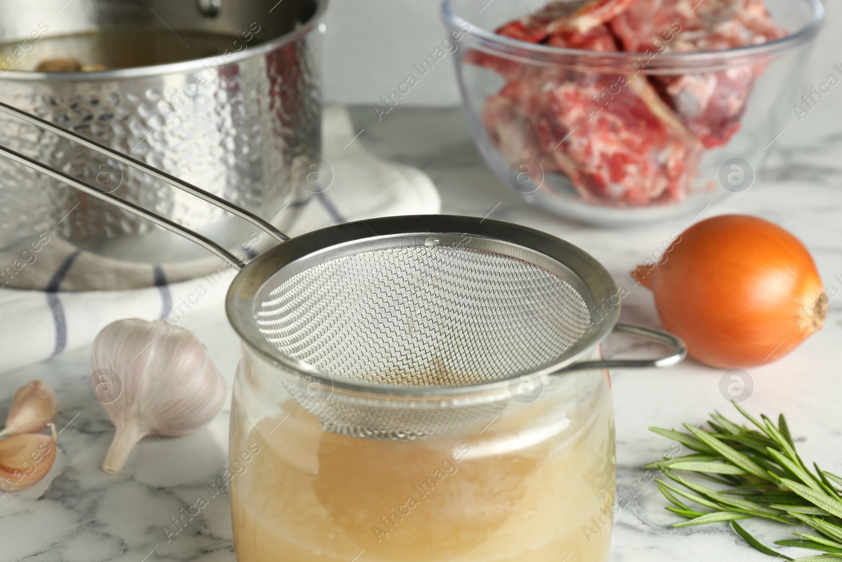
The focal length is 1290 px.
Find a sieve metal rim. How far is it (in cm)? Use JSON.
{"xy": [418, 232], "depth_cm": 44.7}
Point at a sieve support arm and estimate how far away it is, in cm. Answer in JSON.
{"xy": [637, 363], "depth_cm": 37.3}
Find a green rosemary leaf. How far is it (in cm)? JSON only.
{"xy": [725, 497], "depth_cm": 45.5}
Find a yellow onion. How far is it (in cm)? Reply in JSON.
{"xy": [738, 291], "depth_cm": 51.7}
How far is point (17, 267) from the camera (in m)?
0.584
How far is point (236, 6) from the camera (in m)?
0.674
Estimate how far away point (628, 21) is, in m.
0.623
